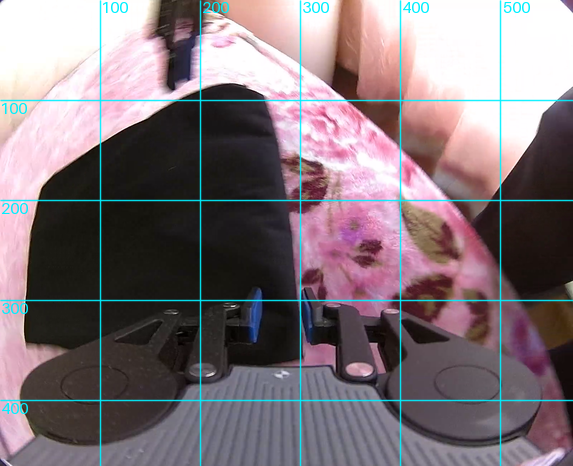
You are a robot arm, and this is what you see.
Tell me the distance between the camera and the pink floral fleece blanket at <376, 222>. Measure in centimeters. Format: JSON {"value_cm": 21.4}
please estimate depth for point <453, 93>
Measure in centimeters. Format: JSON {"value_cm": 62.1}
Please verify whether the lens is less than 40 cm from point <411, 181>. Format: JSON {"value": true}
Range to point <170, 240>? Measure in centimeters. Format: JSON {"value_cm": 21.7}
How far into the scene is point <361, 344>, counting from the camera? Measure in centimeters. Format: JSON {"value_cm": 7.3}
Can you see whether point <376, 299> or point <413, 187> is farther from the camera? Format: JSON {"value": "point <413, 187>"}
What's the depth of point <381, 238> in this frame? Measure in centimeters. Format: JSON {"value_cm": 20.8}
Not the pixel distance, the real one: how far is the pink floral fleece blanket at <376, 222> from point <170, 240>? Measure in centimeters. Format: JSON {"value_cm": 17.7}
